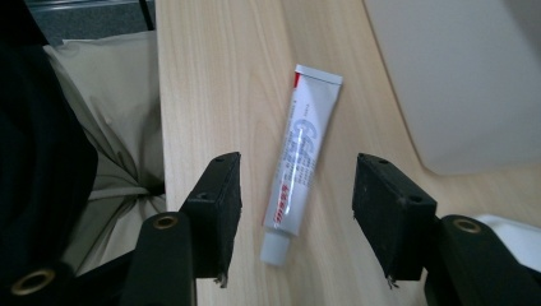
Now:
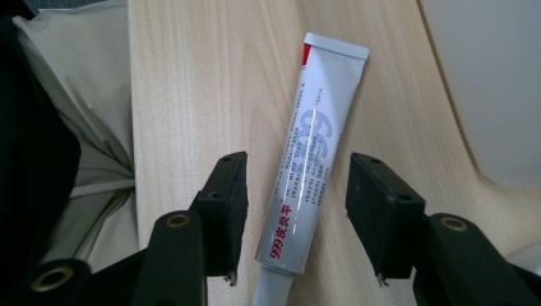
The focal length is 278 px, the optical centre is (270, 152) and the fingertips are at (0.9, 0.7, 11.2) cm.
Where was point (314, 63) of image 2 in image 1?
[302, 86]
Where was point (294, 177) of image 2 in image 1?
[290, 165]
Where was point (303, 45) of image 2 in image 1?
[294, 73]
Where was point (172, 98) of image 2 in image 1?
[194, 111]
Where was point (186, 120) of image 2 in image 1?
[205, 128]
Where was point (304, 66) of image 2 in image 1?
[295, 88]
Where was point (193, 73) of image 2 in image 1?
[210, 92]
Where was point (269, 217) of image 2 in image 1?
[272, 195]
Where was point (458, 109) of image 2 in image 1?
[407, 120]
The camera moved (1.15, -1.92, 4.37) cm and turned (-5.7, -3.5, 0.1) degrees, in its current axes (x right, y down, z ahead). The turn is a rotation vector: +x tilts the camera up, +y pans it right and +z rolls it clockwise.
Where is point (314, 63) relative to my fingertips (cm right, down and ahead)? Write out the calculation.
Match in image 1: (302, 86)
Lens distortion: small
Without the rotation = (302, 86) rotated by (5.7, 3.5, -0.1) degrees = (320, 55)
Parallax in y = 55 - 63 = -8 px, too small to triangulate
Depth by eye ≈ 14.2 cm
Right of the camera = (x - centre x) × depth / focal length = (314 - 270) × 14.2 / 278 = 2.2 cm
Down from the camera = (y - centre y) × depth / focal length = (63 - 152) × 14.2 / 278 = -4.5 cm
Offset = (right, down, depth) - fingertips = (2.2, -4.5, 14.2) - (0.9, 0.7, 11.2) = (1.3, -5.2, 3.0) cm
Between the fingers? no
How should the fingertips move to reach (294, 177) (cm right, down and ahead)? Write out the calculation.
Match in image 1: (290, 165)
Lens distortion: small
Without the rotation = (290, 165) rotated by (5.7, 3.5, -0.1) degrees = (307, 137)
Parallax in y = 137 - 177 = -40 px
Pixels from centre = 137 - 152 = -15 px
Depth = (focal length × move down - pixels from centre × move ahead) / parallax = (278 × (-1.92) - (-15) × 4.37) / (-40) = (-533.76 - (-65.55)) / (-40) = -468.21 / (-40) = 11.7 cm
Right of the camera = (x - centre x) × depth / focal length = (294 - 270) × 11.7 / 278 = 1.0 cm
Down from the camera = (y - centre y) × depth / focal length = (177 - 152) × 11.7 / 278 = 1.1 cm
Offset = (right, down, depth) - fingertips = (1.0, 1.1, 11.7) - (0.9, 0.7, 11.2) = (0.1, 0.4, 0.5) cm
Between the fingers? yes
